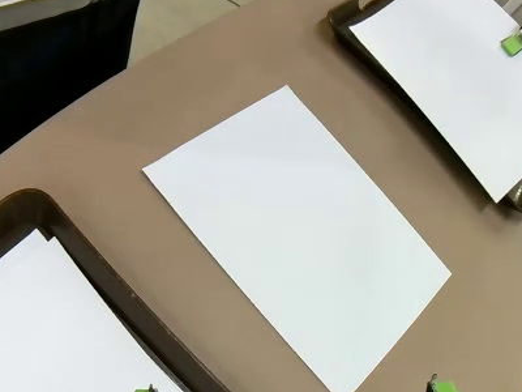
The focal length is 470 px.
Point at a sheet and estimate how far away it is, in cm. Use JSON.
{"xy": [269, 191], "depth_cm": 48.0}
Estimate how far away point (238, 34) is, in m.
0.543
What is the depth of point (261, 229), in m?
0.462
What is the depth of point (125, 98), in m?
0.459
